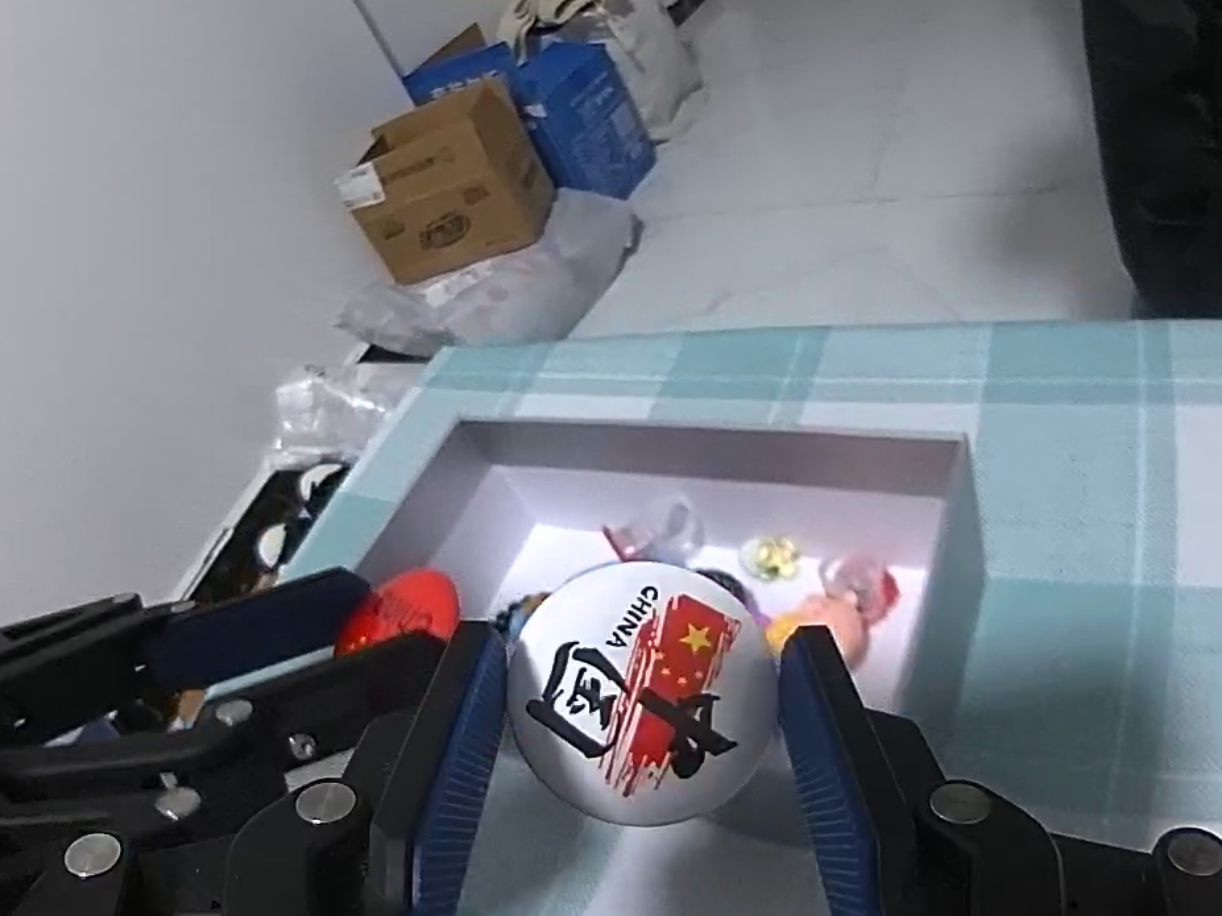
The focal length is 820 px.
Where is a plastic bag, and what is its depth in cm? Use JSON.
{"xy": [542, 289], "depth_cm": 116.0}
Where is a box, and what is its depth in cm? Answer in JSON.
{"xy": [446, 187], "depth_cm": 113.1}
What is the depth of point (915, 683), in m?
0.163
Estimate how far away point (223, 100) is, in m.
1.029
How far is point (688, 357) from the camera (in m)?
0.372
